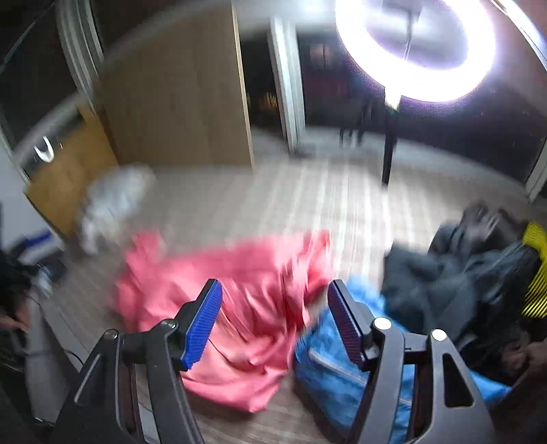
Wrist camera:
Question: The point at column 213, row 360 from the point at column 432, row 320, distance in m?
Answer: 0.280

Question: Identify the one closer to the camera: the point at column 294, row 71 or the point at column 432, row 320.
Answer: point at column 432, row 320

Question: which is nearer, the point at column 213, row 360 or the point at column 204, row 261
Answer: point at column 213, row 360

